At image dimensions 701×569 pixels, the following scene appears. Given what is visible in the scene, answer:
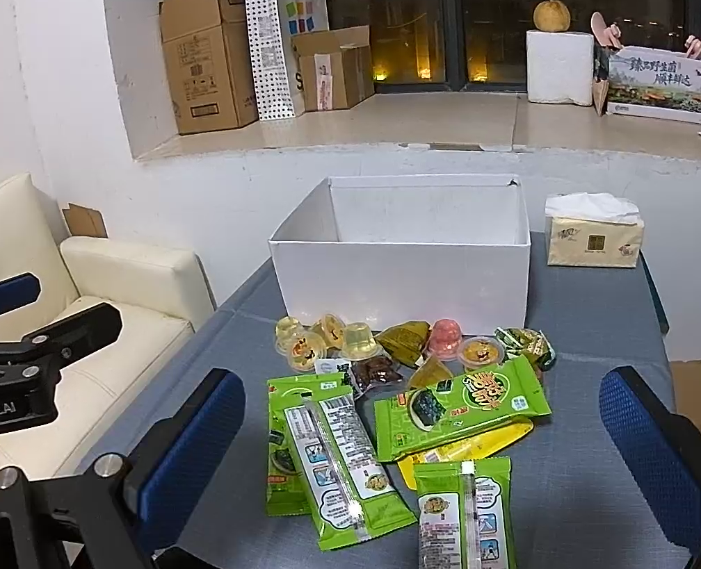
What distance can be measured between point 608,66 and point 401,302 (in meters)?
0.737

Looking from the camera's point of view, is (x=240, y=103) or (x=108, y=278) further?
(x=108, y=278)

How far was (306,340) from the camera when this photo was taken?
1.514 ft

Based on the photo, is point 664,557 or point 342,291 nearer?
point 664,557

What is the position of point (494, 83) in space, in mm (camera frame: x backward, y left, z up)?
(-1061, -395, 567)

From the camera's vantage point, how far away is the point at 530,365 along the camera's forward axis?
363 millimetres

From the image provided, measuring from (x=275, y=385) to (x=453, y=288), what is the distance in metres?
0.208

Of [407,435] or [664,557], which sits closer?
[664,557]

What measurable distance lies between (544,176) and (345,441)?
0.530 m

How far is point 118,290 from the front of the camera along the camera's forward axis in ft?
3.751

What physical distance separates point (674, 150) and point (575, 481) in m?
0.603

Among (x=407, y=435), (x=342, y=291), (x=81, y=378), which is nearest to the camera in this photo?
(x=407, y=435)

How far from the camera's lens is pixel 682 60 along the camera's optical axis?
0.621m

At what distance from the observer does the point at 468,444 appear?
33.3 centimetres

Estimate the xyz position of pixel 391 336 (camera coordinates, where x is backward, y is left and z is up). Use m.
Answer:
(-0.441, -0.041, -0.054)

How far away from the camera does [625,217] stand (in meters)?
0.471

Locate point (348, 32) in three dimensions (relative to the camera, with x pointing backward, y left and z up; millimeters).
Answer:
(-1101, 30, 734)

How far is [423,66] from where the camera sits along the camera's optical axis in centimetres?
111.9

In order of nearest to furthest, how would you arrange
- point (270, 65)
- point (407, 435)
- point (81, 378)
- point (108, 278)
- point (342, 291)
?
point (407, 435), point (342, 291), point (81, 378), point (270, 65), point (108, 278)

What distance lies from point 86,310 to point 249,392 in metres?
0.301

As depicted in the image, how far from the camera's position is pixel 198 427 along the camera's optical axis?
0.092 m

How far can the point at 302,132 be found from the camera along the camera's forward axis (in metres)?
0.883

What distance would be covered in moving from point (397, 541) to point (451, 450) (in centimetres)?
9.1
